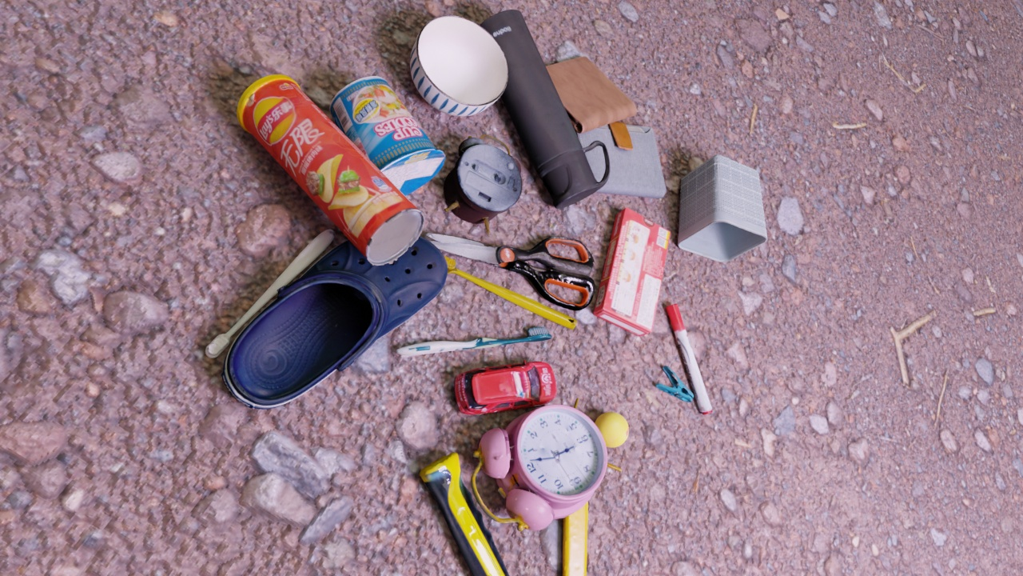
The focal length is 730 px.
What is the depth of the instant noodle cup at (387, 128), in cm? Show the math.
Opposite edges: (347, 84), (427, 182)
Real size across the view ~ 13.6 cm
Size in the image = sqrt((427 - 347)**2 + (182 - 84)**2) = 127 px
Distance = focal length * real size / size in the image = 730 * 13.6 / 127 = 78.2 cm
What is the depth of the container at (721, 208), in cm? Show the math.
Opposite edges: (721, 155), (721, 262)
Real size across the view ~ 14.5 cm
Size in the image = 262 - 155 = 107 px
Distance = focal length * real size / size in the image = 730 * 14.5 / 107 = 98.9 cm
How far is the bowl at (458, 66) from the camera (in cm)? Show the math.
Opposite edges: (460, 16), (460, 116)
Real size across the view ~ 11.8 cm
Size in the image = 116 - 16 = 100 px
Distance = focal length * real size / size in the image = 730 * 11.8 / 100 = 86.1 cm
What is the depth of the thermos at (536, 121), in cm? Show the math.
Opposite edges: (490, 16), (588, 196)
Real size across the view ~ 25.4 cm
Size in the image = sqrt((588 - 490)**2 + (196 - 16)**2) = 205 px
Distance = focal length * real size / size in the image = 730 * 25.4 / 205 = 90.4 cm
